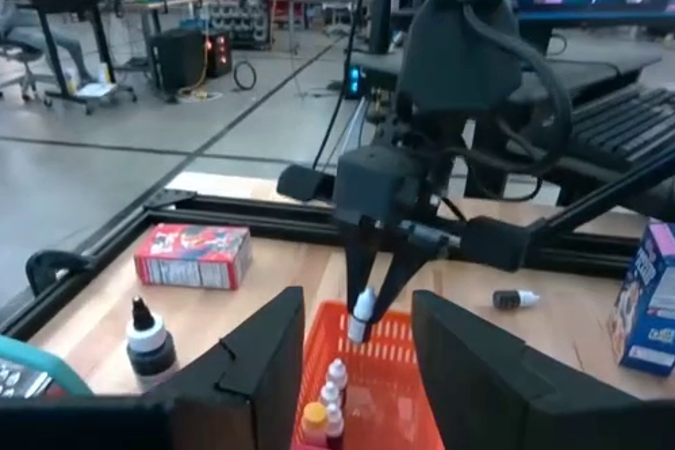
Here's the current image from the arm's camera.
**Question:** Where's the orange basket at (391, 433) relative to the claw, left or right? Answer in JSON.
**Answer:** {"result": "right"}

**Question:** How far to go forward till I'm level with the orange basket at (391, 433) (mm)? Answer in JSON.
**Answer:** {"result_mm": 180}

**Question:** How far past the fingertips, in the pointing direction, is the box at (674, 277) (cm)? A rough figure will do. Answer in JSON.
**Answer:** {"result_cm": 23}

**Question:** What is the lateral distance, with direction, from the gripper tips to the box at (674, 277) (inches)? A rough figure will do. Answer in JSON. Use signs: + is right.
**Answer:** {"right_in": 11}

